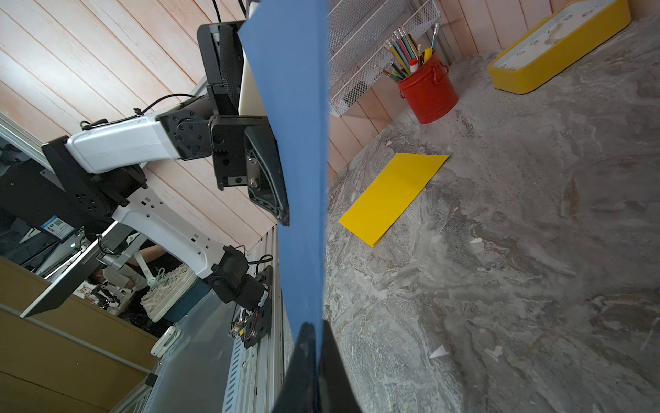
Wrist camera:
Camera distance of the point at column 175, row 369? 667 millimetres from the camera.
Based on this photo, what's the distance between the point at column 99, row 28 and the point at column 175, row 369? Roughly 880 millimetres in a straight line.
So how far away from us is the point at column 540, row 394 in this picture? Depth: 176 millimetres.
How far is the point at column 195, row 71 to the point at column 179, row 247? That's roughly 471 millimetres.
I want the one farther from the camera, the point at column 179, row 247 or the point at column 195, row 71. The point at column 195, row 71 sits farther back.
